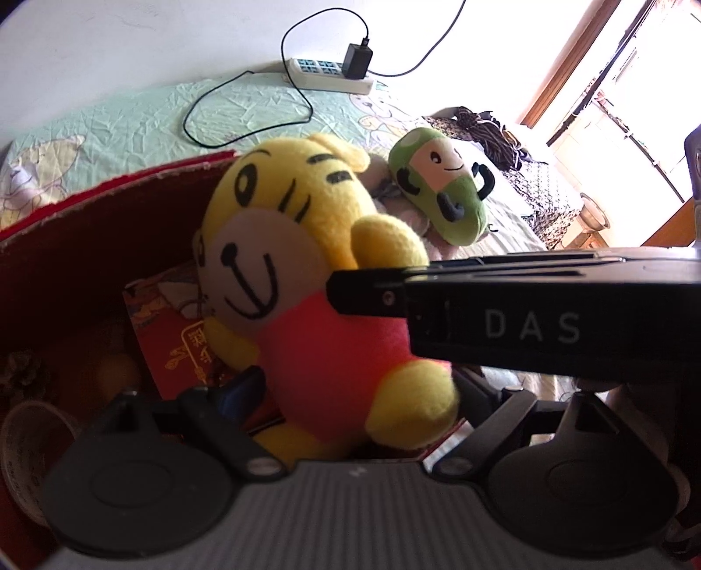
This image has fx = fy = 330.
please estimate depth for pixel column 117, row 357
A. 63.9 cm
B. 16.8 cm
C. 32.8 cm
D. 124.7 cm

B

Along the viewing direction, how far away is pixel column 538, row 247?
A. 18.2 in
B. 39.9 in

A

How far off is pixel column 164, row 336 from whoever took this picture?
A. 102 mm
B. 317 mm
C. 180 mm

C

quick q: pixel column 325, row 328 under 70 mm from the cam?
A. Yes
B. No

B

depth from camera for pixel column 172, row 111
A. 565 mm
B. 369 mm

B

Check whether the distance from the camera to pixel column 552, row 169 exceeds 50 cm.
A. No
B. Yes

B

